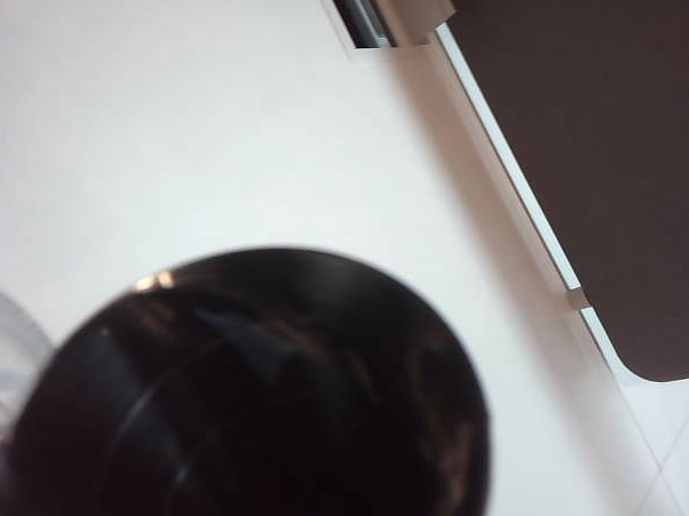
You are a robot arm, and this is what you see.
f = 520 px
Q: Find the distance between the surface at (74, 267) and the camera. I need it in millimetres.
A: About 284 millimetres
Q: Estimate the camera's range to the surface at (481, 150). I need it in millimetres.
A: About 558 millimetres
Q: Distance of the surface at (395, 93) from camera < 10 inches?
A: Nope
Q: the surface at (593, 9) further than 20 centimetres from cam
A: Yep
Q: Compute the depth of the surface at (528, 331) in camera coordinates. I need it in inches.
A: About 19.6 inches
